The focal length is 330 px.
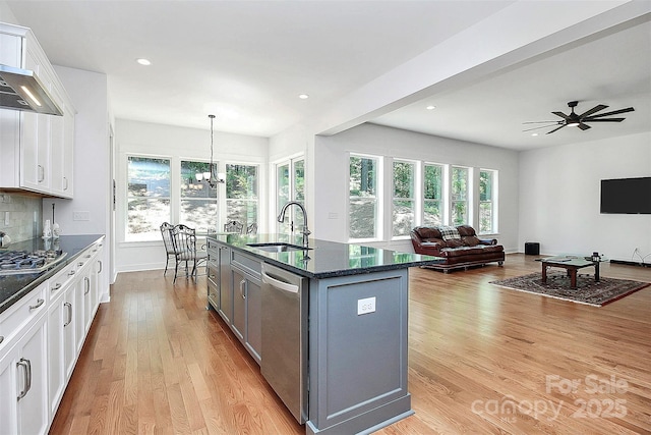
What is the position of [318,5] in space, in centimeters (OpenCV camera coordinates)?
(-6, -181, 280)

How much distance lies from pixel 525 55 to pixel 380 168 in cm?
423

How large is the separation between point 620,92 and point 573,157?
4082 millimetres

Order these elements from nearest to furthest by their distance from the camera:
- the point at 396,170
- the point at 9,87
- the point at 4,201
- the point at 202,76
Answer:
1. the point at 9,87
2. the point at 4,201
3. the point at 202,76
4. the point at 396,170

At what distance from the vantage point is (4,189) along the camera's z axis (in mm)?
2557

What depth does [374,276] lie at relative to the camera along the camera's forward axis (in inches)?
70.9

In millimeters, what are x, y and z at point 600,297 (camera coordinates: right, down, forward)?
(3676, 1074, 4359)

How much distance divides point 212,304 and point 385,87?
11.1 ft

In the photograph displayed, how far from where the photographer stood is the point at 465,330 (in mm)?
3250

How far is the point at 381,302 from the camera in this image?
1837mm

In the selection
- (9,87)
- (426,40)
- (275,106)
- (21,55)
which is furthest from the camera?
(275,106)

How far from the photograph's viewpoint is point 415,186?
24.8 feet

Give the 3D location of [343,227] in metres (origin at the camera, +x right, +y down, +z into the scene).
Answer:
(0.35, 0.20, 6.33)

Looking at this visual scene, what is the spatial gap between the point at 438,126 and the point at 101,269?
6.34m

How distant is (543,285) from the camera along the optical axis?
5059 mm

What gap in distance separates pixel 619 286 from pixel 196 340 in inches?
239

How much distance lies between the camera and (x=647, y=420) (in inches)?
72.9

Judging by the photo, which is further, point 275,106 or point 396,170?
point 396,170

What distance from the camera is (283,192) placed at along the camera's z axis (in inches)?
295

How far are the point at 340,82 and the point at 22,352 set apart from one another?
4176 millimetres

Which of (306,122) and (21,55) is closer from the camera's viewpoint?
(21,55)

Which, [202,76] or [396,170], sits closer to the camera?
[202,76]

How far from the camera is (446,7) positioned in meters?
2.81
